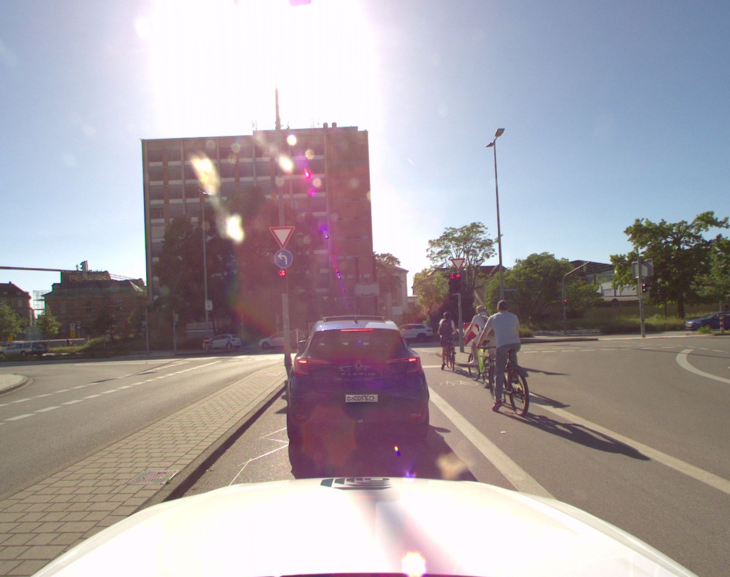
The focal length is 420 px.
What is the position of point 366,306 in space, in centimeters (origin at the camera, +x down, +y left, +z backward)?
(297, -7, -6804)

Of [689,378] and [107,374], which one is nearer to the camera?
[689,378]

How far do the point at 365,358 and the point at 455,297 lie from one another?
36.0m

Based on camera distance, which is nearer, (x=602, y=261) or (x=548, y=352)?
(x=548, y=352)

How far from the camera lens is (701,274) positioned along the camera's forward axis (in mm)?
43579

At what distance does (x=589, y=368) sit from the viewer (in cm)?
1196

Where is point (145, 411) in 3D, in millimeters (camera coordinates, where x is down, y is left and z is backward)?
(2215, 4014, -7378)

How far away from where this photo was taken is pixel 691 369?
37.4 ft

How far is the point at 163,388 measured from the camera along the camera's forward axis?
33.5ft

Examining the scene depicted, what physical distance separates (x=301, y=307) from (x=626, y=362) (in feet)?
148

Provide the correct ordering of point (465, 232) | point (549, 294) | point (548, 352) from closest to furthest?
point (548, 352)
point (549, 294)
point (465, 232)

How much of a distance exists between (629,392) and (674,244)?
159 feet

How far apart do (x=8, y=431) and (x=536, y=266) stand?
44695mm

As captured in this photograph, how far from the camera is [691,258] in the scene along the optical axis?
4370 cm

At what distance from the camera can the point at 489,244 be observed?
67149 millimetres

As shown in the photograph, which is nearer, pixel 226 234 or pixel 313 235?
pixel 226 234

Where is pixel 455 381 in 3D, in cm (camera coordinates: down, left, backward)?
(223, -214, -1012)

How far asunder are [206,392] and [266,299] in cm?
4329

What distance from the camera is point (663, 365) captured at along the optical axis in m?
12.2

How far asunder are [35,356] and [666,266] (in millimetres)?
59587

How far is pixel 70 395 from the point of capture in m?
10.1

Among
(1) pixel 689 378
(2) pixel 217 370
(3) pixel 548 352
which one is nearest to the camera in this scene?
(1) pixel 689 378

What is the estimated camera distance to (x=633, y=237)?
48393 mm
